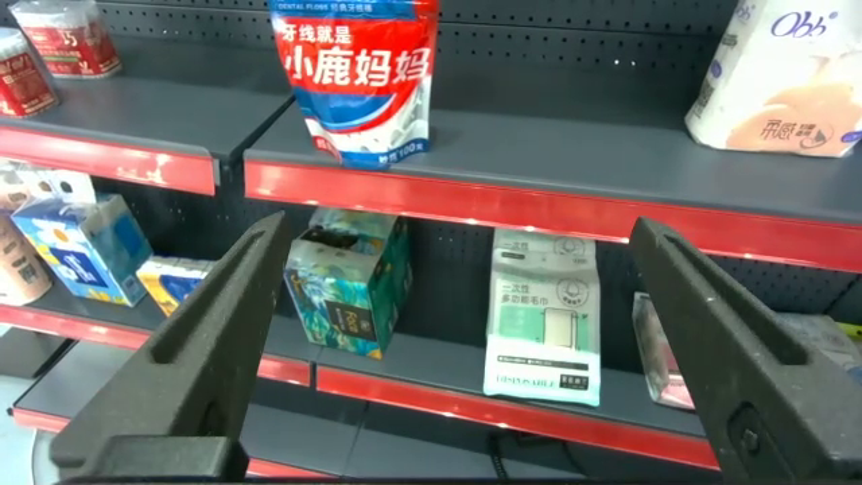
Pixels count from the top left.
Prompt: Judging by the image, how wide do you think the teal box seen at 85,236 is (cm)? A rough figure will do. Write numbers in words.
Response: Twenty-five centimetres

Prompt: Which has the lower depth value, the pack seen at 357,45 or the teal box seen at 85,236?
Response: The pack

